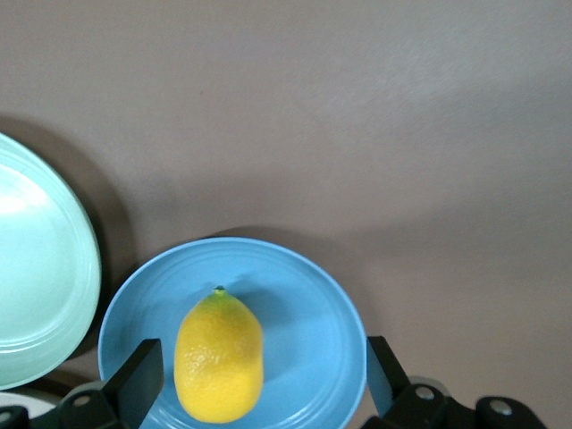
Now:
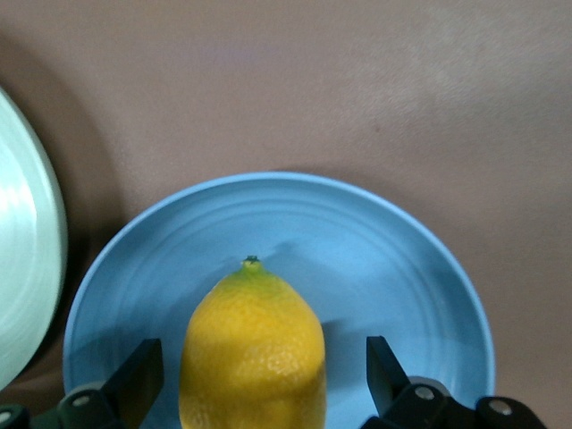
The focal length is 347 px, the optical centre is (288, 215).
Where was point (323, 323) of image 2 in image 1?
[268, 325]
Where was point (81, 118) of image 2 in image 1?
[107, 189]
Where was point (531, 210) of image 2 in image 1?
[402, 255]
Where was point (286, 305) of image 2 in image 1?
[238, 317]
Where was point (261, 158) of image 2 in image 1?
[228, 219]
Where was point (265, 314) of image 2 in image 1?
[225, 323]
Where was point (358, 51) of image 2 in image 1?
[291, 153]
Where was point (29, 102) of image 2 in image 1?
[72, 178]
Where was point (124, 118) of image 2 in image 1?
[137, 190]
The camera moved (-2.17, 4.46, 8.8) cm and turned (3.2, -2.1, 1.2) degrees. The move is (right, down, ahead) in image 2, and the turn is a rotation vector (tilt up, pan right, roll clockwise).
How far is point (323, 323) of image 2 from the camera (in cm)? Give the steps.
Match in image 1: (268, 325)
Lens distortion: small
With the camera's turn undone = (268, 325) rotated by (-3.2, 2.1, -1.2) degrees = (283, 347)
Disparity in x = 283 - 323 = -40 px
Pixels from centre = 283 - 288 = -5 px
Depth = (focal length · move right - pixels from centre · move ahead) / disparity = (347 · (-2.17) - (-5) · 8.8) / (-40) = (-752.99 - (-44)) / (-40) = -708.99 / (-40) = 17.7 cm
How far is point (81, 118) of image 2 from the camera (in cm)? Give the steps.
Match in image 1: (107, 189)
Lens distortion: small
With the camera's turn undone = (107, 189) rotated by (-3.2, 2.1, -1.2) degrees = (123, 212)
Disparity in y = 212 - 118 = 94 px
Pixels from centre = 212 - 215 = -3 px
Depth = (focal length · move down - pixels from centre · move ahead) / disparity = (347 · 4.46 - (-3) · 8.8) / 94 = (1547.62 - (-26.4)) / 94 = 1574.02 / 94 = 16.7 cm
